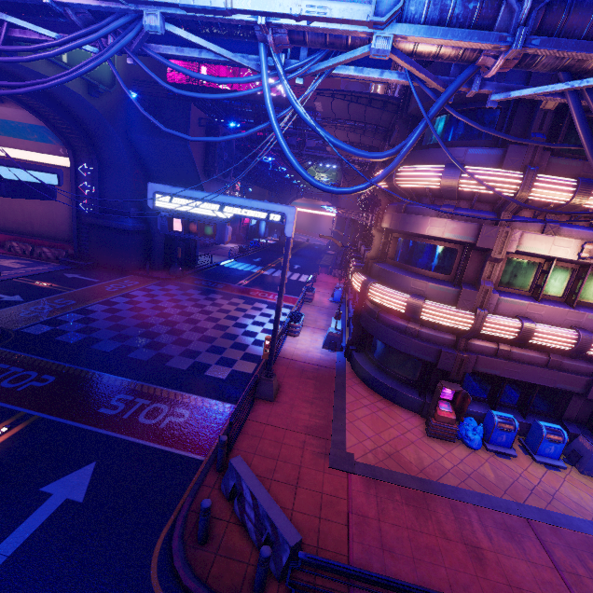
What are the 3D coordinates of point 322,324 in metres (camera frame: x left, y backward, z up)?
(-1.78, -20.65, -1.92)

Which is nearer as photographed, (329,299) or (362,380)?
(362,380)

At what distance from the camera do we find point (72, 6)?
687 cm

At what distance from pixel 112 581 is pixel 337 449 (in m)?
6.25

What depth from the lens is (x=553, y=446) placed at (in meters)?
10.6

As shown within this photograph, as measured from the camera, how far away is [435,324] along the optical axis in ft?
36.9

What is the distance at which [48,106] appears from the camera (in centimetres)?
1923

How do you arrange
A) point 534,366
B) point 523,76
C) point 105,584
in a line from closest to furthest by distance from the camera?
1. point 105,584
2. point 523,76
3. point 534,366

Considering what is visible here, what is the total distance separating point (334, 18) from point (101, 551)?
1136cm

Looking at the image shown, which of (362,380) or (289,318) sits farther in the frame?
(289,318)

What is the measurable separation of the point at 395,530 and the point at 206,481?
4.94 meters

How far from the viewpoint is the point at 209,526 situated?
20.9 feet

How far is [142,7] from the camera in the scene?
256 inches

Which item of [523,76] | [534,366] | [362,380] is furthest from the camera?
[362,380]

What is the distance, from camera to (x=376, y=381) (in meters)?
13.3

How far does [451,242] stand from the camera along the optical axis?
1105 cm

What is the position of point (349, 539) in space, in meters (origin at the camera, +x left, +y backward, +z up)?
(-1.24, -6.99, -5.71)

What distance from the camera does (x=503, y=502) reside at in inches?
342

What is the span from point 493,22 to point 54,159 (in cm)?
3170

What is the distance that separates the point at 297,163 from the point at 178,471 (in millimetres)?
8898

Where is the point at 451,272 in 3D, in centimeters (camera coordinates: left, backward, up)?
(-587, -1128, 89)

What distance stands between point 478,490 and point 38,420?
13529mm

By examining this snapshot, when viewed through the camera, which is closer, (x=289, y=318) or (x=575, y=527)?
(x=575, y=527)
